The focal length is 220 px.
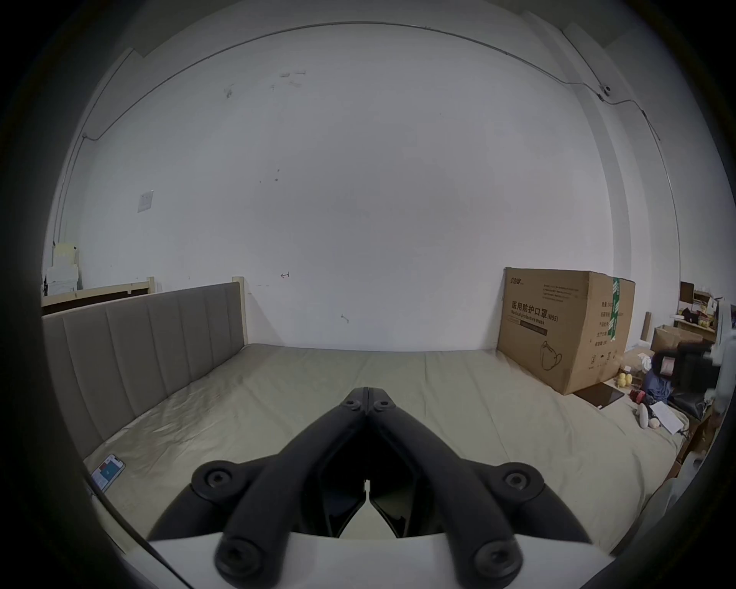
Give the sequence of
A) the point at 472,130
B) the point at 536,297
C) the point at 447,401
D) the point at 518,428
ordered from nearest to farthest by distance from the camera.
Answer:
1. the point at 518,428
2. the point at 447,401
3. the point at 536,297
4. the point at 472,130

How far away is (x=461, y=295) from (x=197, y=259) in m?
1.619

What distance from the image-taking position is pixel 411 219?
3.575 ft

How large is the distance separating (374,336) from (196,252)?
1227 mm

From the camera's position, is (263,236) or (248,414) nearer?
(248,414)

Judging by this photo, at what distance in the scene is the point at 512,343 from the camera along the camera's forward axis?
1021mm

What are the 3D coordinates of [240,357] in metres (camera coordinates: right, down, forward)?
(-0.633, 0.308, 0.925)

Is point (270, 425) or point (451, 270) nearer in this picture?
point (270, 425)

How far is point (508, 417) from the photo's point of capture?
524mm

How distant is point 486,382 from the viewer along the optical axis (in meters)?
0.762

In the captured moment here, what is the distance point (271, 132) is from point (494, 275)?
160.9 centimetres

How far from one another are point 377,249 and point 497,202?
31.35 inches

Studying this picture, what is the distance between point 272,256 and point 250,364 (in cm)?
57.7

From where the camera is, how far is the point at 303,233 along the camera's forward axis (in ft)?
3.578

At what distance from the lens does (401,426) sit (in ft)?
0.242

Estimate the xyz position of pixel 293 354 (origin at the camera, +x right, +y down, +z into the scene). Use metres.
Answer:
(-0.383, 0.301, 1.040)

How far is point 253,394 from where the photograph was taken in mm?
635

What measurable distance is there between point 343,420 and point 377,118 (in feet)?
4.718

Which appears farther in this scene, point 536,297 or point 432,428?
point 536,297

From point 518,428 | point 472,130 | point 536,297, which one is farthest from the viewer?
point 472,130

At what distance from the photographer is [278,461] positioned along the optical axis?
52 millimetres

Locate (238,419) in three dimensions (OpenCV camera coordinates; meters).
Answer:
(-0.380, 0.363, 0.493)

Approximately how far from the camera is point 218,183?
1.035 m
